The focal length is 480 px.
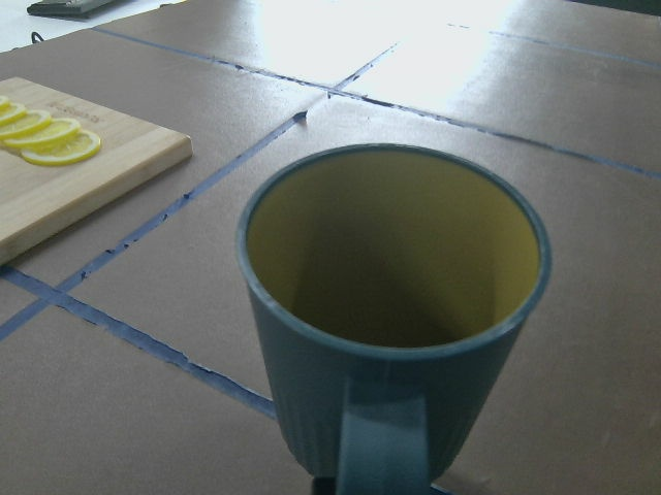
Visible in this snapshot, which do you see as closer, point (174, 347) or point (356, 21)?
point (174, 347)

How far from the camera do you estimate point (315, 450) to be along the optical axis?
0.480 ft

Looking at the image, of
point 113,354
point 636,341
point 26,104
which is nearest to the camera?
point 113,354

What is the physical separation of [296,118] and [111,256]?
0.26 meters

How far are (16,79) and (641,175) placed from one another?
0.64 metres

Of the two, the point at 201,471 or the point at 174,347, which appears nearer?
the point at 201,471

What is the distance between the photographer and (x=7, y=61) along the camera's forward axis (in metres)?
0.58

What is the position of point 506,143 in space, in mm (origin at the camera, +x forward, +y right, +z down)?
(500, 183, -111)

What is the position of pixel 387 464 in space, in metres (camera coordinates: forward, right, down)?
(0.096, 0.011, 0.043)

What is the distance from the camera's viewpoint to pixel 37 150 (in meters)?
0.39

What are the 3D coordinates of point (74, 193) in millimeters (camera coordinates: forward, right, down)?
(349, -186, -41)

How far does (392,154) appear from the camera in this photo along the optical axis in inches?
6.05

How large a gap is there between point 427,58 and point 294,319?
0.67 metres

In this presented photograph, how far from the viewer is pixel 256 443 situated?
9.02 inches

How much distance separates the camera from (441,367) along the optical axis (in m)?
0.11

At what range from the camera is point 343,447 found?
0.327 feet

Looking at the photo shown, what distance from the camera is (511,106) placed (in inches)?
22.75

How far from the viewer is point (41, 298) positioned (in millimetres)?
289

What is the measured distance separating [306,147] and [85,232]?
0.21 metres

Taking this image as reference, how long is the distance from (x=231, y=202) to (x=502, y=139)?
298 mm

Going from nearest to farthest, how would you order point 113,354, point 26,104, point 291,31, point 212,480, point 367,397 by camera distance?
1. point 367,397
2. point 212,480
3. point 113,354
4. point 26,104
5. point 291,31

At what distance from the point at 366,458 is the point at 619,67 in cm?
83.4

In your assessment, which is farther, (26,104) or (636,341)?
(26,104)
